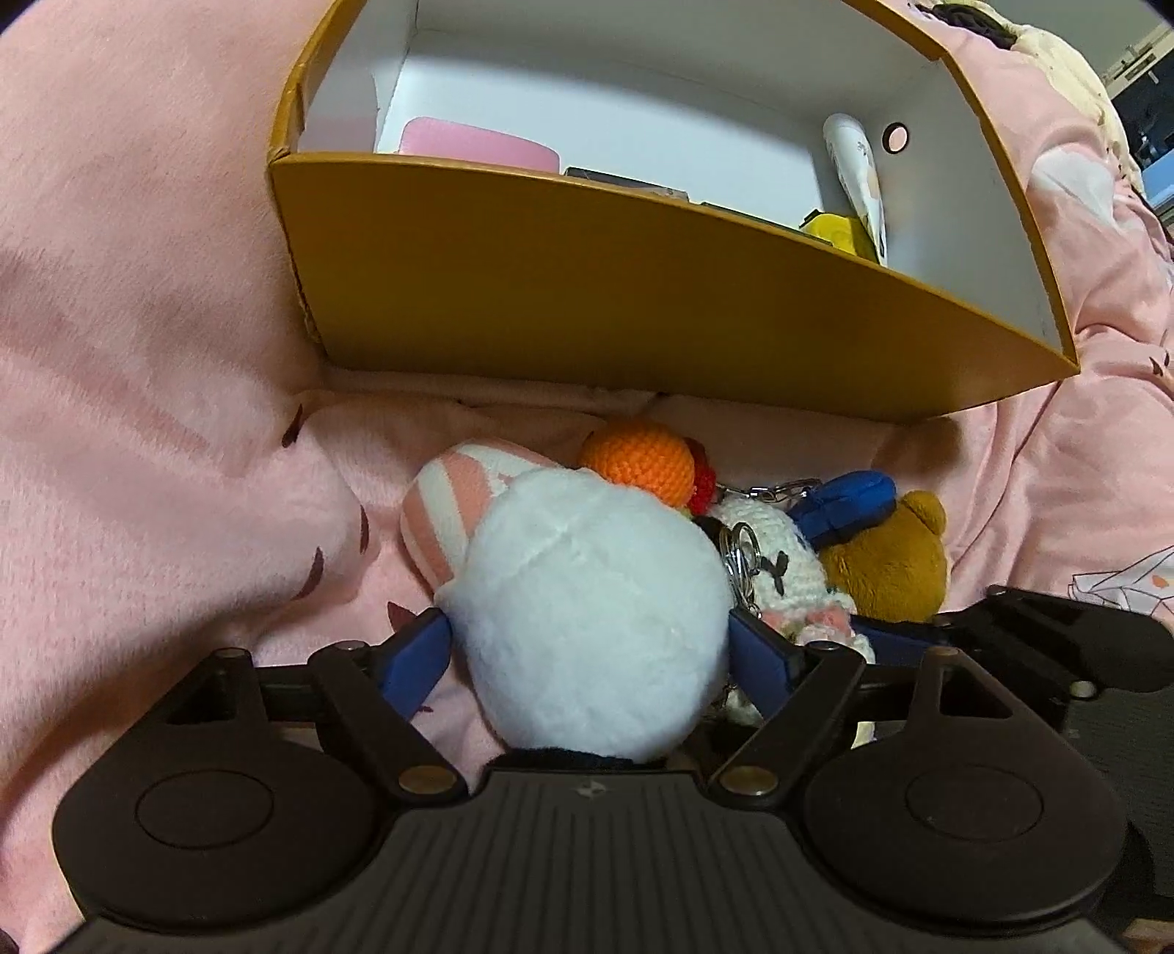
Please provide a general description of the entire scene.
A black gripper with blue pads is positioned around a round, fluffy white toy lying on pink bedding. Several other soft toys, some with metal keyrings, lie beside it. Behind them stands an open mustard-coloured box with a white interior, which holds a few small items.
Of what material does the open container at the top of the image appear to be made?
Cardboard
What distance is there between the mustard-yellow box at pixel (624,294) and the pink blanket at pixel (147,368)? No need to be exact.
Approximately 12 centimetres.
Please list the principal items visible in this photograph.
Open box, soft toys, keyrings, pink bedding, black gripper
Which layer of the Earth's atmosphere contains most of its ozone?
The stratosphere
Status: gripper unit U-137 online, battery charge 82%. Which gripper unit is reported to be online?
The gripper unit reported to be online is U-137.
